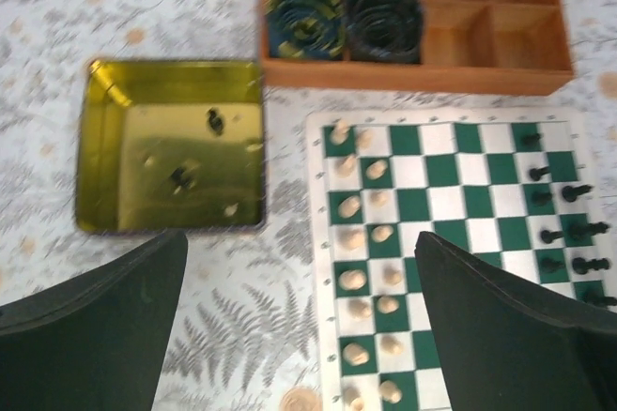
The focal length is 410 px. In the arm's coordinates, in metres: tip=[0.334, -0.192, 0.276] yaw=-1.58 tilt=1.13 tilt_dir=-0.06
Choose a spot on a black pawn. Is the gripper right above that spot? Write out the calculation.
Black pawn: pixel (571, 192)
Going straight down, the gripper lands at: (277, 275)
Error right in the picture ≈ 0.325 m
Error up in the picture ≈ 0.090 m
Picture right, in the arm's axes = (cos(yaw), sin(yaw)) = (cos(-1.58), sin(-1.58)) = (-0.009, -1.000)
Picture up, in the arm's axes = (-sin(yaw), cos(yaw)) = (1.000, -0.009)
Move = error right × picture right + error up × picture up = 0.325 × (-0.009, -1.000) + 0.090 × (1.000, -0.009) = (0.087, -0.326) m
Target = tip + move = (0.334, -0.192) + (0.087, -0.326) = (0.421, -0.518) m
Distance to move = √(0.087² + (-0.326)²) = 0.337 m
Lined up (within 0.02 m)? 0.337 ≥ 0.02, so no
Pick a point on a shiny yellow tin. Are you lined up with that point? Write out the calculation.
Shiny yellow tin: pixel (170, 157)
Going straight down, the gripper lands at: (277, 275)
Error right in the picture ≈ -0.115 m
Error up in the picture ≈ 0.120 m
Picture right, in the arm's axes = (cos(yaw), sin(yaw)) = (cos(-1.58), sin(-1.58)) = (-0.009, -1.000)
Picture up, in the arm's axes = (-sin(yaw), cos(yaw)) = (1.000, -0.009)
Move = error right × picture right + error up × picture up = -0.115 × (-0.009, -1.000) + 0.120 × (1.000, -0.009) = (0.121, 0.114) m
Target = tip + move = (0.334, -0.192) + (0.121, 0.114) = (0.455, -0.078) m
Distance to move = √(0.121² + 0.114²) = 0.166 m
Lined up (within 0.02 m)? 0.166 ≥ 0.02, so no
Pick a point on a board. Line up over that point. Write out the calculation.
Board: pixel (457, 186)
Going straight down, the gripper lands at: (277, 275)
Error right in the picture ≈ 0.196 m
Error up in the picture ≈ 0.097 m
Picture right, in the arm's axes = (cos(yaw), sin(yaw)) = (cos(-1.58), sin(-1.58)) = (-0.009, -1.000)
Picture up, in the arm's axes = (-sin(yaw), cos(yaw)) = (1.000, -0.009)
Move = error right × picture right + error up × picture up = 0.196 × (-0.009, -1.000) + 0.097 × (1.000, -0.009) = (0.095, -0.197) m
Target = tip + move = (0.334, -0.192) + (0.095, -0.197) = (0.429, -0.389) m
Distance to move = √(0.095² + (-0.197)²) = 0.219 m
Already lined up (within 0.02 m)? 0.219 ≥ 0.02, so no
